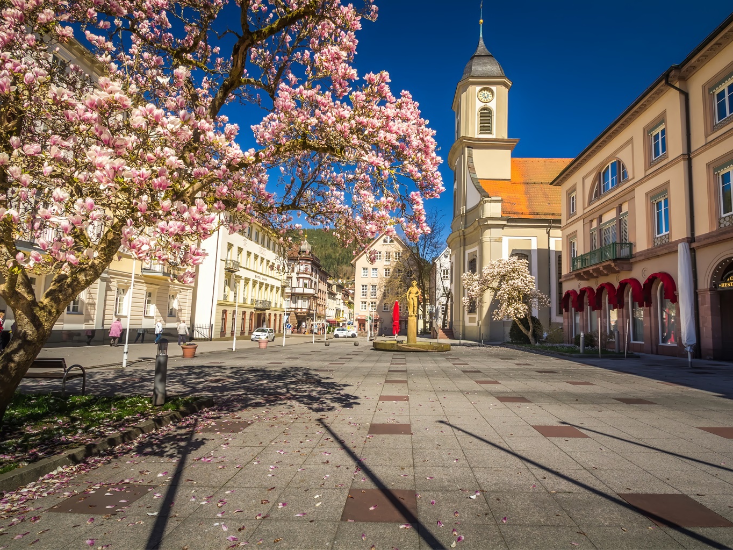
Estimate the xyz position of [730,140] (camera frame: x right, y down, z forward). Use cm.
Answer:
(1404, -519, 1702)

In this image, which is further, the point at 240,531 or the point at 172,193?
the point at 172,193

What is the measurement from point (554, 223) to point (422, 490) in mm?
39440

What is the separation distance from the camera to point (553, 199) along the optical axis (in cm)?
4195

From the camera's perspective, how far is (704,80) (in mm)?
18790

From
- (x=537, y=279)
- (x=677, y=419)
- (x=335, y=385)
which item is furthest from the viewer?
(x=537, y=279)

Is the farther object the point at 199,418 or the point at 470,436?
the point at 199,418

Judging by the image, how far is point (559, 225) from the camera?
3935cm

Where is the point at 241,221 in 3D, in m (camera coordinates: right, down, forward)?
(-2.21, -0.95, 8.15)

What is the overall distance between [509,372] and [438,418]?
7.57m

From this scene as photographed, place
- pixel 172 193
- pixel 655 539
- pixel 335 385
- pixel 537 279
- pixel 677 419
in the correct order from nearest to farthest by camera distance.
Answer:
pixel 655 539 < pixel 172 193 < pixel 677 419 < pixel 335 385 < pixel 537 279

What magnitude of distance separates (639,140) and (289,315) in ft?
181

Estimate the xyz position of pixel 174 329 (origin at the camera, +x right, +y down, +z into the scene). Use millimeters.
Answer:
(-13964, 3961, 33809)

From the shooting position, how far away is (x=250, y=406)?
8187 millimetres

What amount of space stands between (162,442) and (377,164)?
4.71 metres

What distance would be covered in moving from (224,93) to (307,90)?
4.15ft

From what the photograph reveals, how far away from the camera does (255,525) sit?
3460mm

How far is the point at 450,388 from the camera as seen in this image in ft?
34.4

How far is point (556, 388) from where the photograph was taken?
1037 centimetres

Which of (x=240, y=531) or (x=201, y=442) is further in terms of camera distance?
(x=201, y=442)

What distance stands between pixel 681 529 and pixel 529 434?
2.75 metres

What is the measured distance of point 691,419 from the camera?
700 cm

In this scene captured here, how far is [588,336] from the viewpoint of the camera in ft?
88.6
